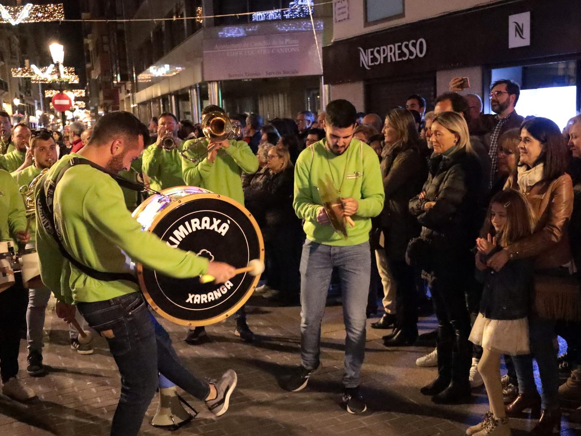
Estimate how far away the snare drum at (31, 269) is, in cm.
561.7
